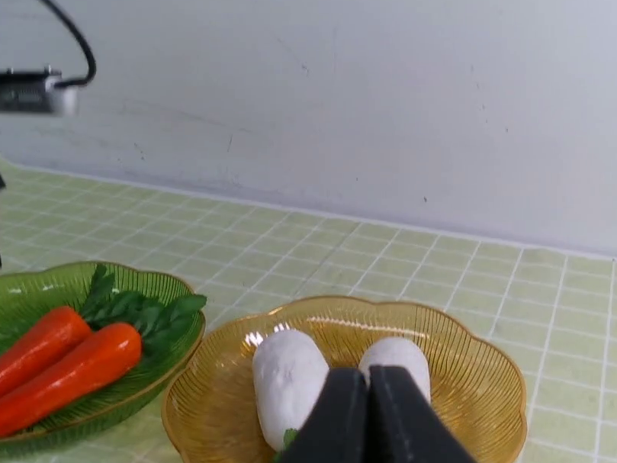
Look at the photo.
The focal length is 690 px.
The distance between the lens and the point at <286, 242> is 79.5 centimetres.
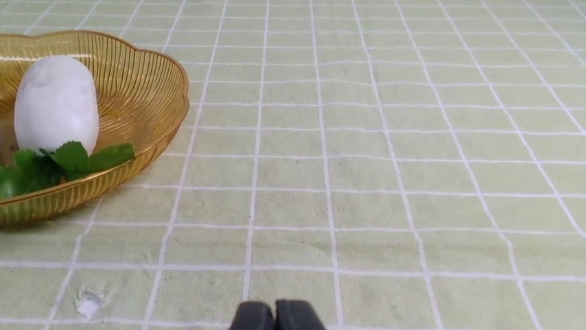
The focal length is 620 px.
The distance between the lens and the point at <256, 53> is 58.6 centimetres.
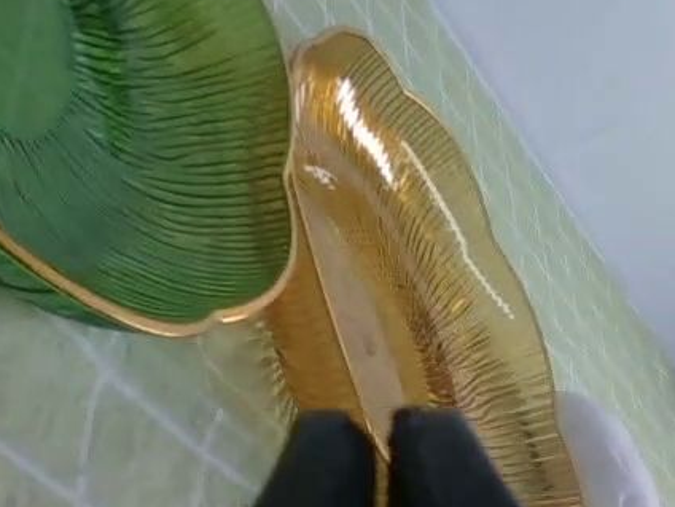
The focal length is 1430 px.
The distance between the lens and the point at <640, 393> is 104.3 centimetres.
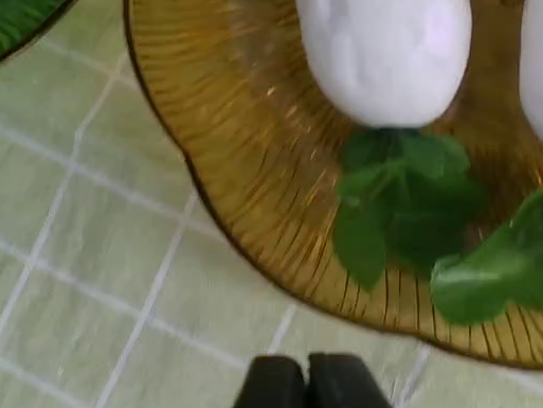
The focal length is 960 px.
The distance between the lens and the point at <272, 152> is 32.4 centimetres.
